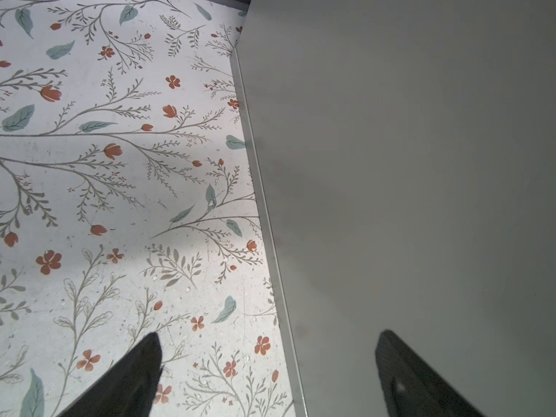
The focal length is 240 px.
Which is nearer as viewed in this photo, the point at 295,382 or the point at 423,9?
the point at 423,9

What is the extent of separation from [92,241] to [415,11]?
0.270 metres

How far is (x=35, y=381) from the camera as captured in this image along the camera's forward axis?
16.9 cm

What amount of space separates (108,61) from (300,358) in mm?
351

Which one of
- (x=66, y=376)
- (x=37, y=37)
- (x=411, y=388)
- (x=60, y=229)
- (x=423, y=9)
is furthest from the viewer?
(x=37, y=37)

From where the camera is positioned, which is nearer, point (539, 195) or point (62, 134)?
point (539, 195)

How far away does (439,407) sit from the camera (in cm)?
6.4

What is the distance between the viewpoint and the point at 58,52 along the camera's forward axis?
0.237 m

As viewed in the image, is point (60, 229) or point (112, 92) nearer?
point (60, 229)

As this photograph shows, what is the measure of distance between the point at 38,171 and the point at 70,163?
0.076ft

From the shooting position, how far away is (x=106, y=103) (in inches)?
9.60

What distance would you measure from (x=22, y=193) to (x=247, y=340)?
0.230m

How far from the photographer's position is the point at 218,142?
289mm

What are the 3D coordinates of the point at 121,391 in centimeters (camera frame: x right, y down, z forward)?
(-4.4, 4.8, 6.8)

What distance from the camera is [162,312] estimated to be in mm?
215

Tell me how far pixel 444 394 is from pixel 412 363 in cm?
1.1

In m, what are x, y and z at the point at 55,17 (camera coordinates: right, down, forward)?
(-0.234, -0.187, 0.245)

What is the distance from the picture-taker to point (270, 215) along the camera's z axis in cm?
26.7

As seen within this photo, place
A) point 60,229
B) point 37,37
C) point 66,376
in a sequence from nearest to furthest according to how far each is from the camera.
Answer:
1. point 66,376
2. point 60,229
3. point 37,37

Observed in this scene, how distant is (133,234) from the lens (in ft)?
0.728

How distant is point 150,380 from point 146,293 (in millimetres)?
149

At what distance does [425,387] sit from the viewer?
69mm

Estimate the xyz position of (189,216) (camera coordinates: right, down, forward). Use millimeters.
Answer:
(-92, 8, 249)
